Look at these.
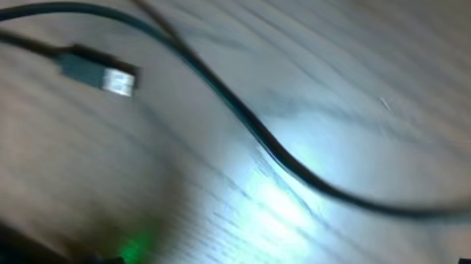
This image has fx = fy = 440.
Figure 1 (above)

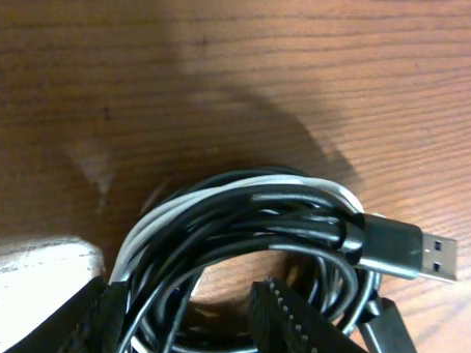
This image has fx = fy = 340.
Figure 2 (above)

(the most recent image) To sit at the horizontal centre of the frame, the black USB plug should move left.
